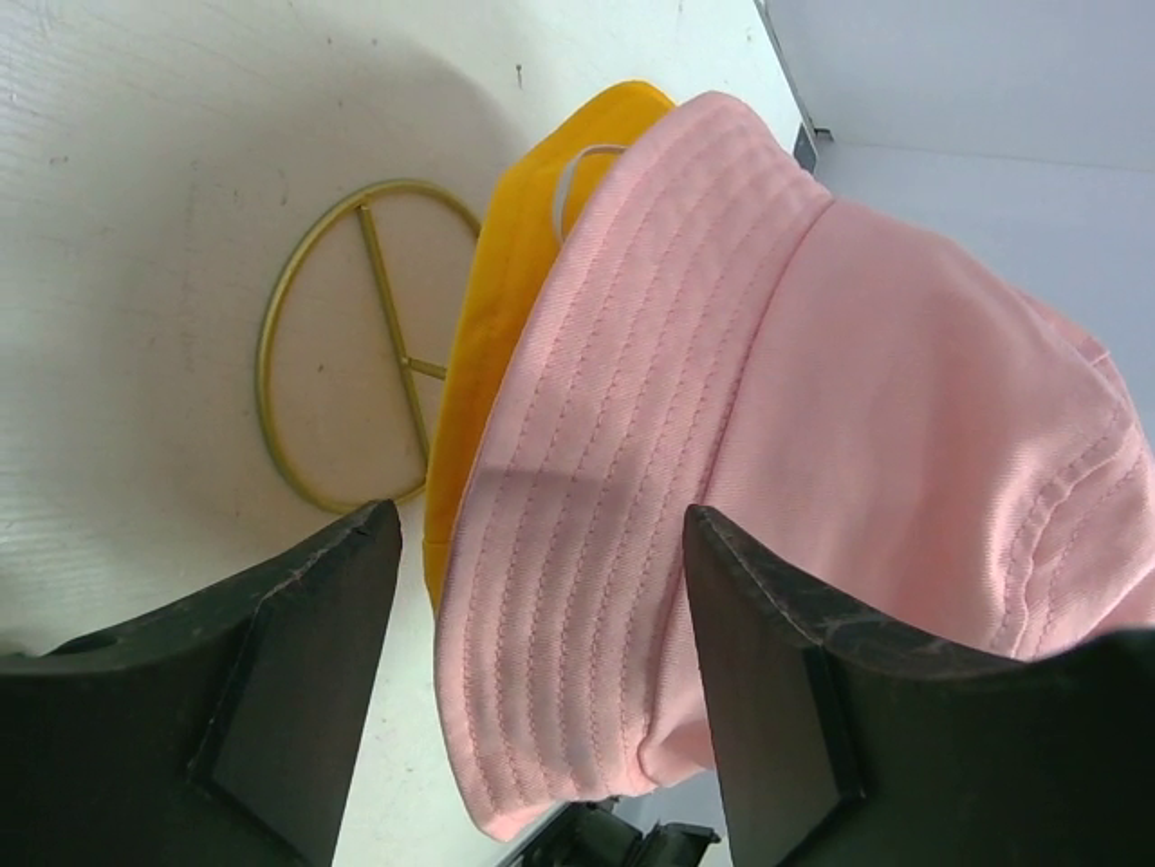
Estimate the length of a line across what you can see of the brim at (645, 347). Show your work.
Real size ≈ 18.8 cm
Opposite edges: (549, 805), (698, 98)
Apparent size = √((698 - 549)² + (805 - 98)²) = 723 px
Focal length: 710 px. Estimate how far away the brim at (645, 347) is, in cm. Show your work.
Depth = focal length × real size / apparent size = 710 × 18.8 / 723 = 18.5 cm
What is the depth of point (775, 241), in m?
0.173
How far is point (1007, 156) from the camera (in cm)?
78.0
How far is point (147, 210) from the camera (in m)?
0.201
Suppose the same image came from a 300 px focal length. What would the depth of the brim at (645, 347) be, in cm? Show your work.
Depth = focal length × real size / apparent size = 300 × 18.8 / 723 = 7.8 cm
